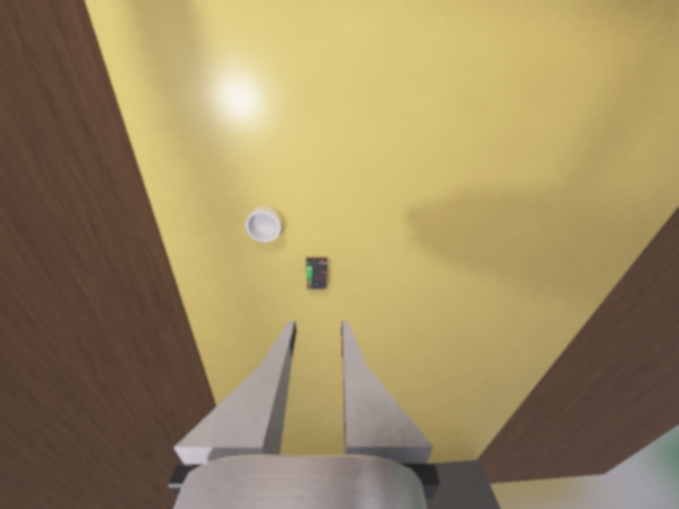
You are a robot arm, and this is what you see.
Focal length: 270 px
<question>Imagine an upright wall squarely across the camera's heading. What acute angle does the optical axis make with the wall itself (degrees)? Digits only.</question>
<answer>33</answer>
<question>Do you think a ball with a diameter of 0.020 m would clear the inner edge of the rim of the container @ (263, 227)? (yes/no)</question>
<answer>yes</answer>
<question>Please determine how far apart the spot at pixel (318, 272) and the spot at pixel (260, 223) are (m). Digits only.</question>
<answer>0.114</answer>
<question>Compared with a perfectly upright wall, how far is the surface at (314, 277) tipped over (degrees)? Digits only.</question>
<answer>90</answer>
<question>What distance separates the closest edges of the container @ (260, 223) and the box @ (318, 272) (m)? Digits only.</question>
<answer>0.061</answer>
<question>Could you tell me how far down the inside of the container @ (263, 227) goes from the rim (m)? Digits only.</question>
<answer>0.018</answer>
